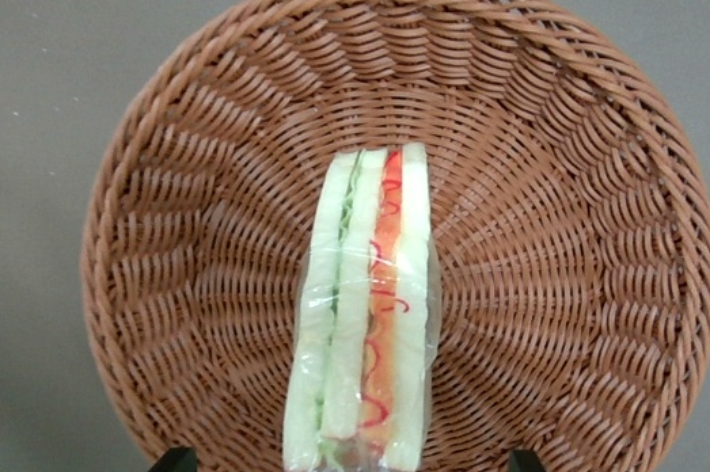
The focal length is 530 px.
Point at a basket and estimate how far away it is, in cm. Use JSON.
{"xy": [572, 214], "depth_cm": 27.0}
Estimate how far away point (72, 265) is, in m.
0.30
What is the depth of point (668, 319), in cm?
23.9
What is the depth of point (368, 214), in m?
0.22
